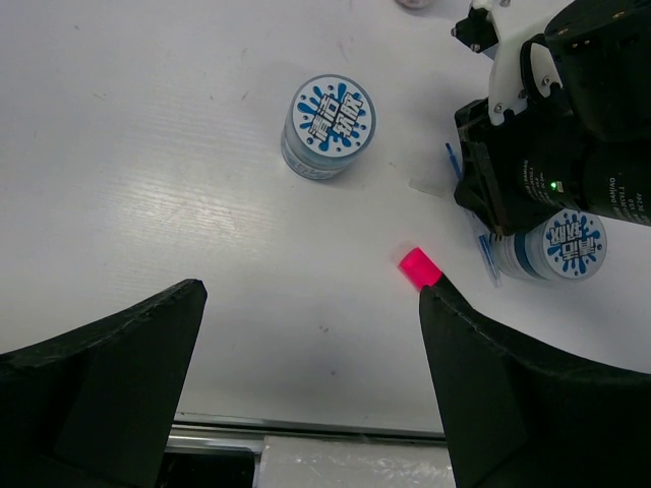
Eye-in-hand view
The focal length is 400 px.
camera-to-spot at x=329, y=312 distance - 35 cm.
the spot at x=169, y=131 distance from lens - 33 cm.
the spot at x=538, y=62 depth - 23 cm.
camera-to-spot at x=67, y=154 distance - 31 cm.
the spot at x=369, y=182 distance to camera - 36 cm.
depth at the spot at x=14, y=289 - 30 cm.
